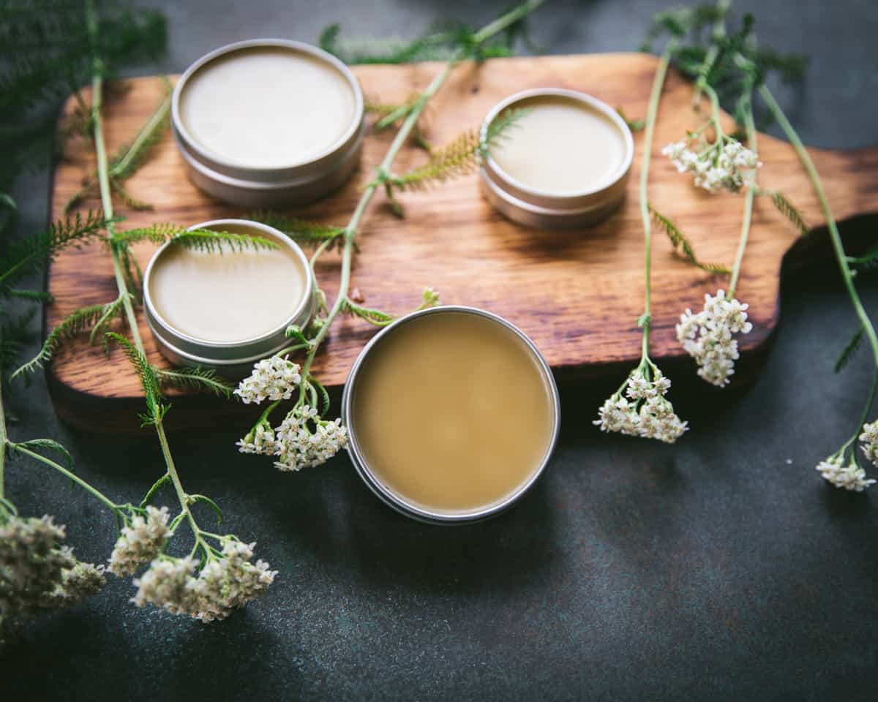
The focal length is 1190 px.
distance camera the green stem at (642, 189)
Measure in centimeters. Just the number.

43.8

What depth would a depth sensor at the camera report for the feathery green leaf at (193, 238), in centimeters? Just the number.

39.7

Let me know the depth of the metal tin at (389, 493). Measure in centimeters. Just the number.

37.9

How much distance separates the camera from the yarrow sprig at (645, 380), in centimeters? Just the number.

37.9

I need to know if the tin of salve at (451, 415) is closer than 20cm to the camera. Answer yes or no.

No.

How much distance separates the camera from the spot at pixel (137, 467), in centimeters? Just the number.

40.7

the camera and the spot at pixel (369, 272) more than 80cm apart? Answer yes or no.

No.

